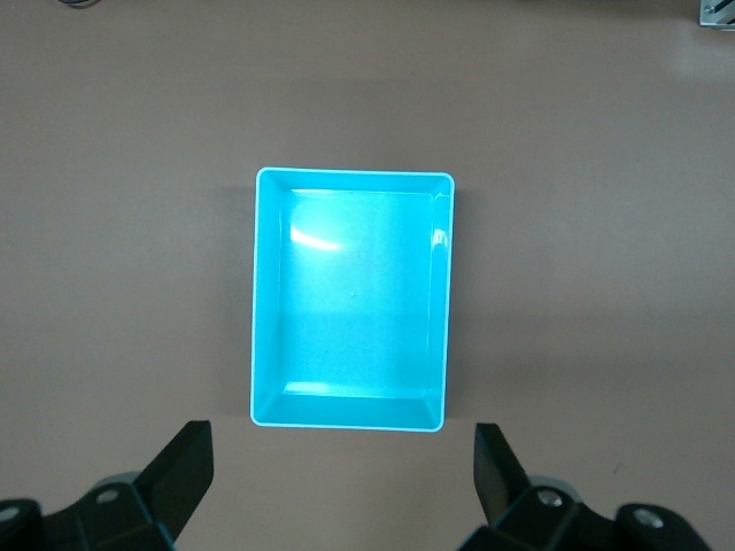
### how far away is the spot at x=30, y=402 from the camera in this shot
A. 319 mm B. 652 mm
B.

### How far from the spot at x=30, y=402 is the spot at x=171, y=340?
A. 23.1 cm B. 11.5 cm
A.

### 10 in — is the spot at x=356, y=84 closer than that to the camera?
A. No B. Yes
A.

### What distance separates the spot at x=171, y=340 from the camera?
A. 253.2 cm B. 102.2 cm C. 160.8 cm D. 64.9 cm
D.

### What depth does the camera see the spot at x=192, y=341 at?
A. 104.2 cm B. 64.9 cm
B.

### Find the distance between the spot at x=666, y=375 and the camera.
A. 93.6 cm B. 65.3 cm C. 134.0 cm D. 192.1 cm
B.

